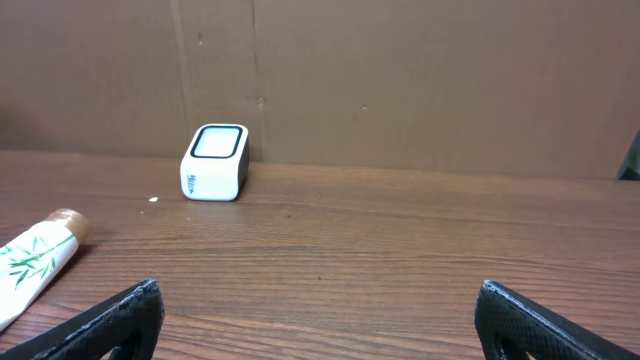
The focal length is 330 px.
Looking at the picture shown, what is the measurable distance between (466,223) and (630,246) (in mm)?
200

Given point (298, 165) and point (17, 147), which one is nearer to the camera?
point (298, 165)

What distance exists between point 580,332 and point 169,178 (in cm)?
60.8

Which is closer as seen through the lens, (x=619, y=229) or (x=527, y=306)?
(x=527, y=306)

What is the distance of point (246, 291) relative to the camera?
0.338 metres

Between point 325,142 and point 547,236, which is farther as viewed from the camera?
point 325,142

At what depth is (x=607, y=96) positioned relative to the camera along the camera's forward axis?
54.7cm

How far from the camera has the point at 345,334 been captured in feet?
0.961

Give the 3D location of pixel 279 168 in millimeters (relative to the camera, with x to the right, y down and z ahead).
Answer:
(-72, -20, 624)

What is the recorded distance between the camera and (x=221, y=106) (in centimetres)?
62.3

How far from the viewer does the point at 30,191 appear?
1.734ft

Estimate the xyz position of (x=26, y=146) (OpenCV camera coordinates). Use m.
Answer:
(-0.641, -0.071, 0.709)

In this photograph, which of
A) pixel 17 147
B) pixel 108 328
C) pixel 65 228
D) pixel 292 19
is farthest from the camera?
pixel 17 147

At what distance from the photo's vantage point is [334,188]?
21.74 inches

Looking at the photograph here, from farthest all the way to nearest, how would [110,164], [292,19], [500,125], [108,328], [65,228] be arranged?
[110,164]
[500,125]
[292,19]
[65,228]
[108,328]

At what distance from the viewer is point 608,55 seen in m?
0.519

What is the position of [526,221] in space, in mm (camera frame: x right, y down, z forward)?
(303, 62, 465)

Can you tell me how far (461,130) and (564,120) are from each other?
6.92 inches

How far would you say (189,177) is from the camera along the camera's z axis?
49.1 centimetres

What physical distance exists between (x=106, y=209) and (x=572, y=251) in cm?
64.4

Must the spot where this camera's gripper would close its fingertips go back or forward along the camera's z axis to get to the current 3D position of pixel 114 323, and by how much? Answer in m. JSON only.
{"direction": "back", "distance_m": 0.022}

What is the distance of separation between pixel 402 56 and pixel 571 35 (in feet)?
0.865

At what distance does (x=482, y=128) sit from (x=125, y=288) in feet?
1.970

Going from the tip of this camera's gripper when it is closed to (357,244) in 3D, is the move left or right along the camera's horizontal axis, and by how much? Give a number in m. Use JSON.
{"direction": "right", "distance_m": 0.052}

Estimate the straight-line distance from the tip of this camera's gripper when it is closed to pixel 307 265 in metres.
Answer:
0.290

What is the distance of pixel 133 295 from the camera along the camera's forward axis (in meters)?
0.081

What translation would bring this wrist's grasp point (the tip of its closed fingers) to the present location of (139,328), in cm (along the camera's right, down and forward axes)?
(-4.6, 0.4, -1.2)
